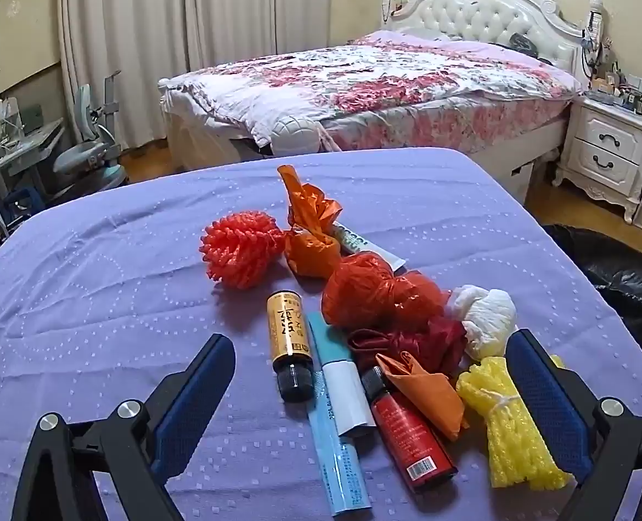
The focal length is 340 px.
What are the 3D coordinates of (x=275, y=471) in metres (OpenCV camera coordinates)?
(-0.027, 0.108, 0.148)

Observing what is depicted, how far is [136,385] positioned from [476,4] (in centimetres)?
265.3

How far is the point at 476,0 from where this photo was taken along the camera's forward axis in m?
1.65

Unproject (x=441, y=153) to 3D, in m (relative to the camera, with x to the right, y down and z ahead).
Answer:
(0.164, -0.147, 0.426)

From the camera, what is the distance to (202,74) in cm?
135.2

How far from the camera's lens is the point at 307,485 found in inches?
5.55

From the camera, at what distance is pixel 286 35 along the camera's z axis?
8.456 ft

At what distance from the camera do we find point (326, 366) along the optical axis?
18.4cm

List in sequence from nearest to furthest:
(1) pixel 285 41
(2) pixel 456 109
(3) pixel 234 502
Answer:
(3) pixel 234 502 → (2) pixel 456 109 → (1) pixel 285 41

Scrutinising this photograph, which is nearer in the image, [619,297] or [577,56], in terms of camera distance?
[619,297]

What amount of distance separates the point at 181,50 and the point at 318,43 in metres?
1.35

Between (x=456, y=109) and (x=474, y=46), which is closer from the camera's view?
(x=456, y=109)

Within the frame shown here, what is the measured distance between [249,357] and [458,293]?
5.38 inches

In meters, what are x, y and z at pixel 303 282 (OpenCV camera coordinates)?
(-0.013, 0.016, 0.254)

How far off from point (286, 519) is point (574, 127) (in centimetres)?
195.9

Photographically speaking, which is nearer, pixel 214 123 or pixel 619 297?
pixel 619 297

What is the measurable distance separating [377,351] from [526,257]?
0.535 ft

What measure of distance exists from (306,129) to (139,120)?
8.232ft

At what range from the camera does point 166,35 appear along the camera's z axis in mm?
2037

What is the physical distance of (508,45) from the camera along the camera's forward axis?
5.264 feet

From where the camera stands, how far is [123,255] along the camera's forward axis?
0.30 meters

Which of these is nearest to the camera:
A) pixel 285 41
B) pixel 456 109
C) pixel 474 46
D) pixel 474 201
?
pixel 474 201

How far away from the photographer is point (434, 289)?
197 millimetres
